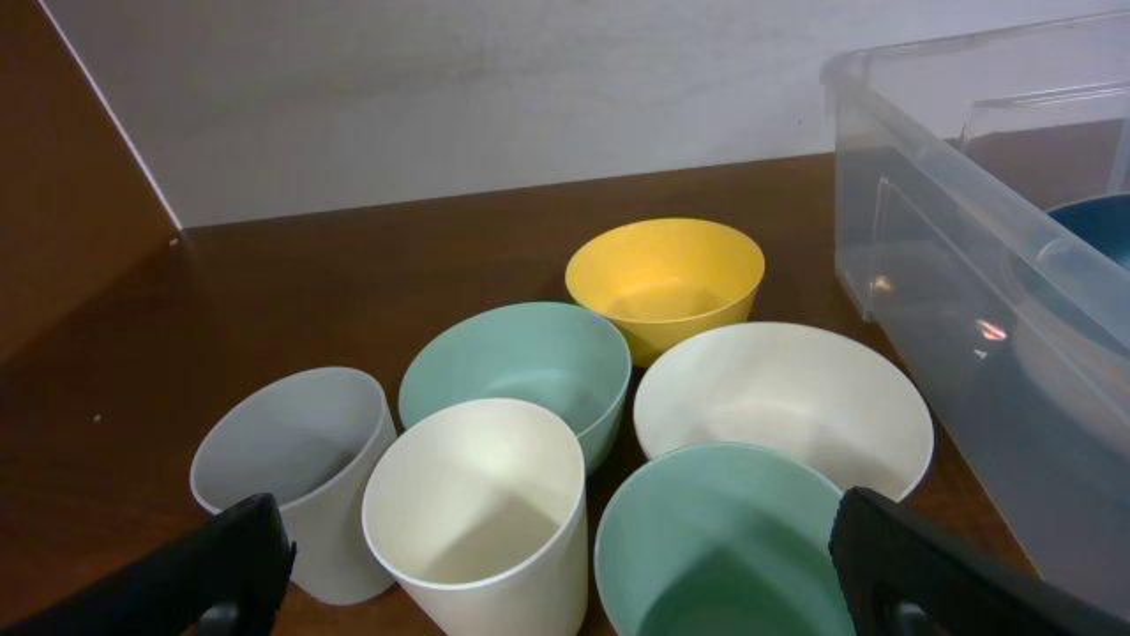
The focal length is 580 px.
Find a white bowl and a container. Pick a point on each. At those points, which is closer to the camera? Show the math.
White bowl: pixel (774, 386), depth ≈ 29.5 cm
Container: pixel (982, 129), depth ≈ 35.4 cm
Comparison: 29.5 < 35.4
Closer to the camera: white bowl
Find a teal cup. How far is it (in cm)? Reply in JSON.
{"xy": [712, 557], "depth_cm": 21.2}
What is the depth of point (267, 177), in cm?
63.0
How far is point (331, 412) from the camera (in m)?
0.26
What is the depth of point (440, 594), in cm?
16.4
